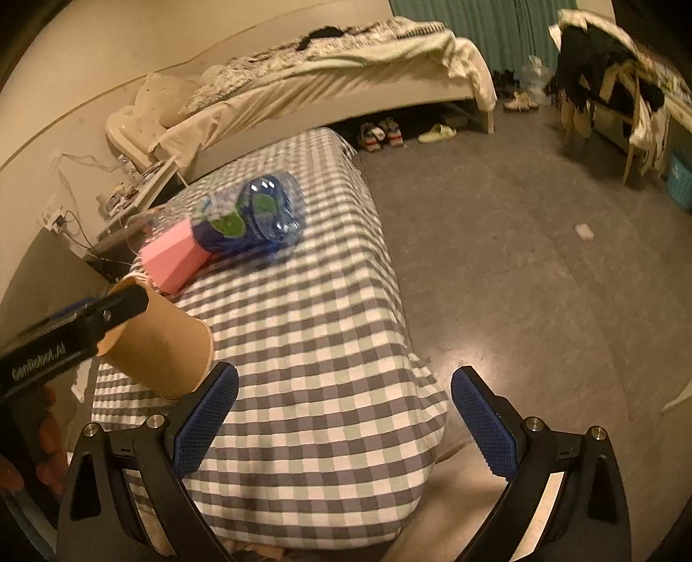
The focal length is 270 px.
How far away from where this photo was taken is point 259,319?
214 millimetres

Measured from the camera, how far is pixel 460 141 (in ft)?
4.064

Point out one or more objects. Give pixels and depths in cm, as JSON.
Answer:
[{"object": "checked table", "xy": [329, 329], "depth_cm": 19.1}]

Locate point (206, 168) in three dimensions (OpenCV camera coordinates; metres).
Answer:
(-0.804, -0.701, 1.267)

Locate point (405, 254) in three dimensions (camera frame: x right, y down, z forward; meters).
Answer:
(0.202, -0.121, 0.880)

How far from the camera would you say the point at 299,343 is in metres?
0.191

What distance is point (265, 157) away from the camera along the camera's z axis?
1.402ft

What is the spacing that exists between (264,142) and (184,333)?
4.476 feet

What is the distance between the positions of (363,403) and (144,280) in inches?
11.33

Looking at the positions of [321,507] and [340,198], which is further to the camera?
[340,198]

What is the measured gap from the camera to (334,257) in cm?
22.9

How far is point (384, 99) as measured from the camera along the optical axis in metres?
1.096

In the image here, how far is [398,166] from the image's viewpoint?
1.205 m

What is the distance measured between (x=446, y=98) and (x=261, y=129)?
3.271 feet

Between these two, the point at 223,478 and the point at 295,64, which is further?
the point at 295,64

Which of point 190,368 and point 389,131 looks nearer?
point 190,368

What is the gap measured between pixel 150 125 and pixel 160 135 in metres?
0.117

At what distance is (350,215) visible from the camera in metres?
0.257
